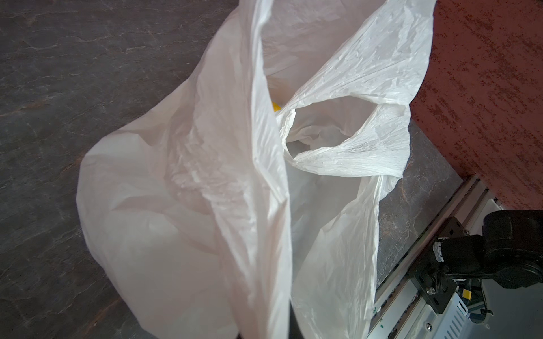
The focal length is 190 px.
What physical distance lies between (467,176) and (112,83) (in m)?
0.864

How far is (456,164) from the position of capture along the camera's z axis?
1.828 feet

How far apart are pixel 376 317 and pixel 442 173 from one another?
397mm

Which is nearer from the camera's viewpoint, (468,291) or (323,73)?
(323,73)

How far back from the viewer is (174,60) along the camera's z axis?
366 mm

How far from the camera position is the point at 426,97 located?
561 millimetres

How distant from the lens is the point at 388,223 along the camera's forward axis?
0.367 m

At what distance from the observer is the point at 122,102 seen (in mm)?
301

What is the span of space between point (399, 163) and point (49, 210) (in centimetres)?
37.0

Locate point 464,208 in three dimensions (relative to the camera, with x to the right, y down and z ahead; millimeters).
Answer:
(466, 89, 454)

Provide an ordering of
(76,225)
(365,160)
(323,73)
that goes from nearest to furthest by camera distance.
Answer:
(323,73) < (365,160) < (76,225)

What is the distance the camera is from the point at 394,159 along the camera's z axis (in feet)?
0.506

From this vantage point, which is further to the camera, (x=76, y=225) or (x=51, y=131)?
(x=51, y=131)

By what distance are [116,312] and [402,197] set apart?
0.497 metres

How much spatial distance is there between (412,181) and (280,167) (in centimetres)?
50.0

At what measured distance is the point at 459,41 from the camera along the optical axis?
472 mm

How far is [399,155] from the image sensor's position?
0.507ft

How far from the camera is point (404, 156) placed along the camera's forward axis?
0.515 feet

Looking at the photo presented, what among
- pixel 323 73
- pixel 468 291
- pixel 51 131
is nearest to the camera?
pixel 323 73

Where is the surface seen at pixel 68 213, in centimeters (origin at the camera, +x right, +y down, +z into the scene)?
(-23.7, 5.0, 22.4)

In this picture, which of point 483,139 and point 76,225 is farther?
point 483,139

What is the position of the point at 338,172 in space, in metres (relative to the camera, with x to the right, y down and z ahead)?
(0.051, 0.003, 0.141)

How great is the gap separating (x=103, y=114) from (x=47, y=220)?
0.147 metres
